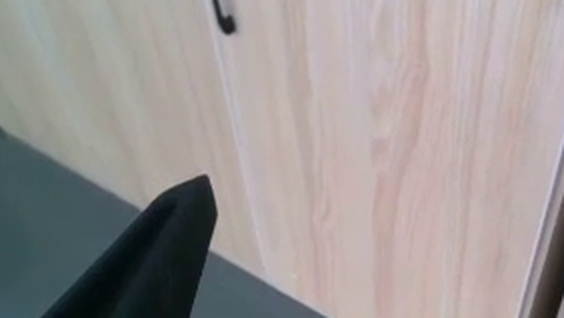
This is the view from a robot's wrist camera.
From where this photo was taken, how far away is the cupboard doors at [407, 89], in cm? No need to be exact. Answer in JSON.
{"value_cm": 65}
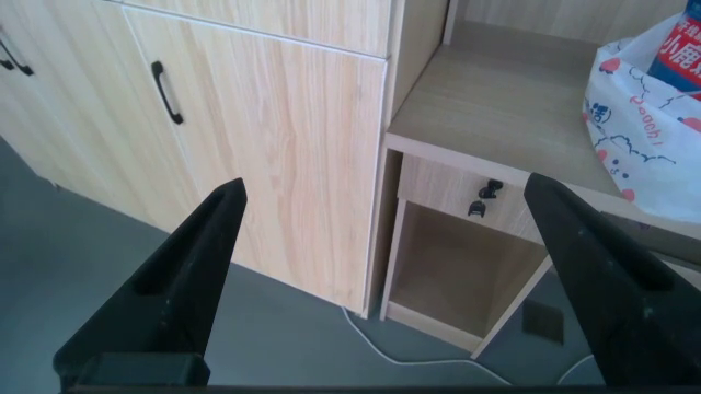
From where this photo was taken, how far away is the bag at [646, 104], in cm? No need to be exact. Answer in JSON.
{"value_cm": 43}
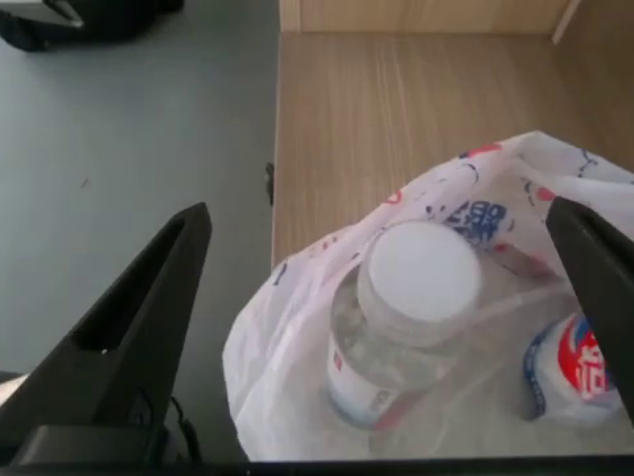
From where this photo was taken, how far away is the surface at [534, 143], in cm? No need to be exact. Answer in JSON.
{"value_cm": 27}
